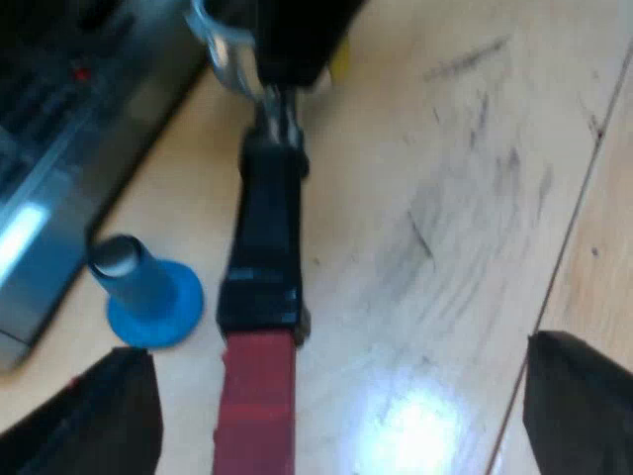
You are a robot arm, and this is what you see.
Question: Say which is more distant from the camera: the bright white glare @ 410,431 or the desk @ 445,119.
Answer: the desk

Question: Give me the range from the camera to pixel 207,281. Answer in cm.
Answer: 33.4 centimetres

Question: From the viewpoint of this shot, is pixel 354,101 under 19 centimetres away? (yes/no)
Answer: no

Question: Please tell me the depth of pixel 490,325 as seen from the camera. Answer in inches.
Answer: 12.5 inches

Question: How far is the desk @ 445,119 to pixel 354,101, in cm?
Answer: 5.8 centimetres

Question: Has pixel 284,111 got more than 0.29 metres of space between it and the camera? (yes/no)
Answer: no

